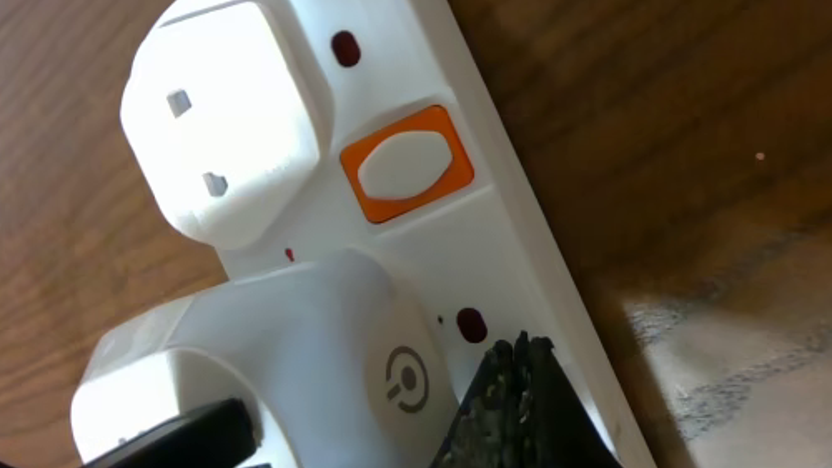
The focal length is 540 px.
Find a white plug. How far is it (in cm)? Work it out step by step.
Location: (213, 110)
Opposite edges: (176, 22), (264, 228)
Apparent size = sqrt((264 - 176)^2 + (228 - 22)^2) = 224 px
True size ≈ 4.6 cm
Depth = focal length * true size / apparent size = 540 * 4.6 / 224 = 11.1 cm
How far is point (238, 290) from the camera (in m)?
0.086
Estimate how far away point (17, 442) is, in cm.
22.6
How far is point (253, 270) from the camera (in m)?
0.115
